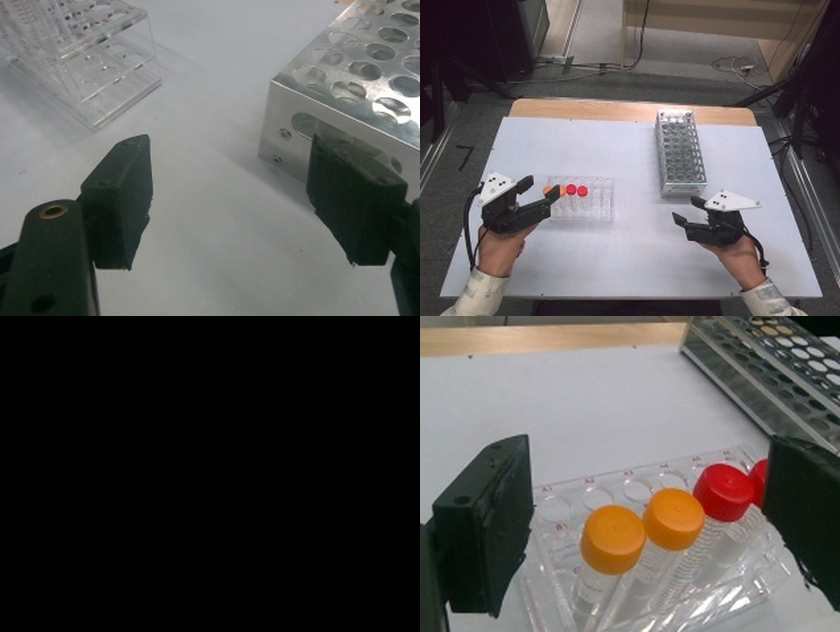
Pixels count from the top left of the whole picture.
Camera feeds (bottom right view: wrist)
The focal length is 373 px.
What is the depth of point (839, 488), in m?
0.08
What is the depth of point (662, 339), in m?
0.54
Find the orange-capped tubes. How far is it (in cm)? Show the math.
Pixel: (616, 538)
Opposite edges: (596, 571), (627, 508)
Size in the image = √((627 − 596)² + (571 − 508)²) = 70 px
Real size ≈ 2.3 cm
Depth = focal length × real size ÷ size in the image = 373 × 2.3 ÷ 70 = 12.3 cm
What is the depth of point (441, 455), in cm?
28.5
